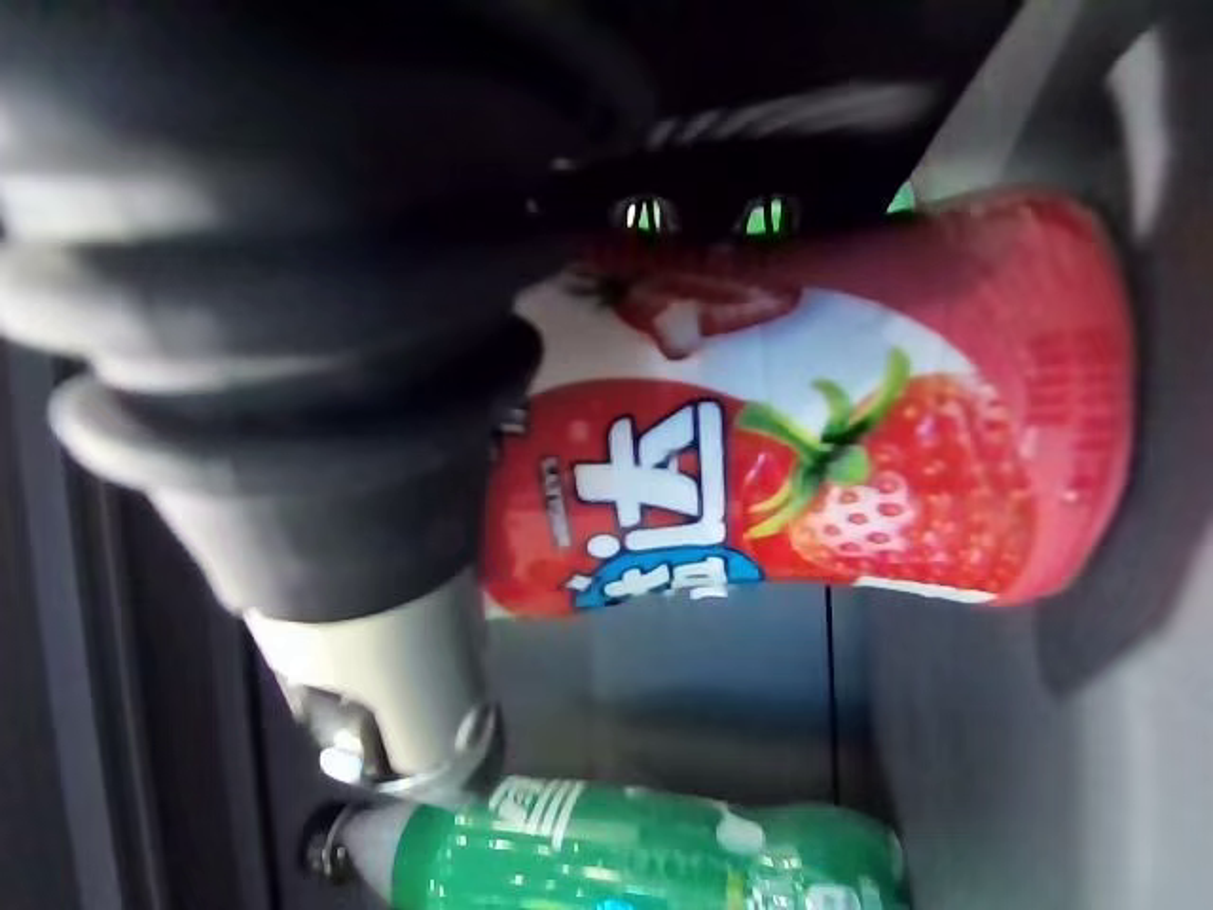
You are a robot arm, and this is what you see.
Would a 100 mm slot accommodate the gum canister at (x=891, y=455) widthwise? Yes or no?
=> Yes.
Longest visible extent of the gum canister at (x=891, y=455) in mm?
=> Roughly 73 mm.
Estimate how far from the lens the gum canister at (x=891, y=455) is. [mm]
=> Roughly 75 mm.
